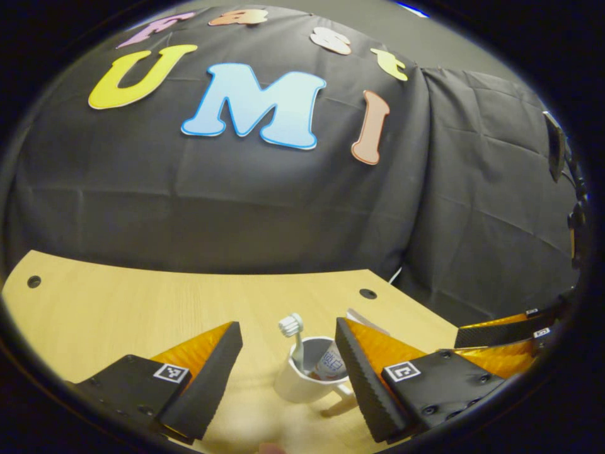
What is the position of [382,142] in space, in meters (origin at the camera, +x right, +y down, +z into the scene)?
(0.333, -0.392, 0.719)

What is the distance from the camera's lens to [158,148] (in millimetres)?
428

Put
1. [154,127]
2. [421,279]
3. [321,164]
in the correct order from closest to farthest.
1. [154,127]
2. [321,164]
3. [421,279]

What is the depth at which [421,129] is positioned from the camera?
76.3cm

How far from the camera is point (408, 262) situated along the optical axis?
2.975 feet

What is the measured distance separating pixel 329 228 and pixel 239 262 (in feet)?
1.12

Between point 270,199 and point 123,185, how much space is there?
46.9cm

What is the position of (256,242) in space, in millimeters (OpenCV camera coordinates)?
(-146, 56, 632)

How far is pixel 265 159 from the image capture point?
1.895ft

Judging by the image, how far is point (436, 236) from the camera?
787 mm

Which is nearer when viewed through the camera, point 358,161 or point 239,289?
point 239,289

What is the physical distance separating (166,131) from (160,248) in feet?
1.33

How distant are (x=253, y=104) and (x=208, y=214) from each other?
16.64 inches

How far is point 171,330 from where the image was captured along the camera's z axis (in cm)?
23.3

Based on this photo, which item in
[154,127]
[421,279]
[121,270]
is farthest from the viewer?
[421,279]

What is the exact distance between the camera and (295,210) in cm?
65.3

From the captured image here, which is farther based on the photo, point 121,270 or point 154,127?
point 154,127

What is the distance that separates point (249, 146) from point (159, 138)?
0.28 metres

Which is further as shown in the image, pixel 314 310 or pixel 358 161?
pixel 358 161

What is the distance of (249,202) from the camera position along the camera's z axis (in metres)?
0.59

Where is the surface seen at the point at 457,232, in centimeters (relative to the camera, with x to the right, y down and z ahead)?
(68.8, 2.4, 70.0)

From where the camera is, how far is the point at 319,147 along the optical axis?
0.63 m

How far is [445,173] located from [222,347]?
3.434 ft
